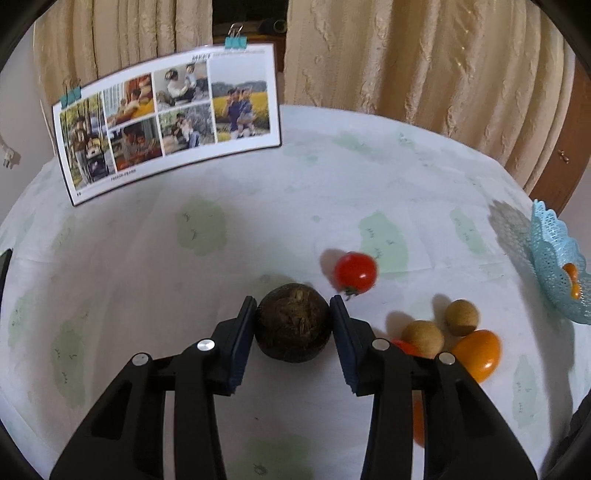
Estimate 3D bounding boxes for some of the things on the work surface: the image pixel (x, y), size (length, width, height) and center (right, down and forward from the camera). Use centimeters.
red cherry tomato: [355, 273]; [2.7, 2.4, 2.2]; [3.9, 2.4, 14.5] cm

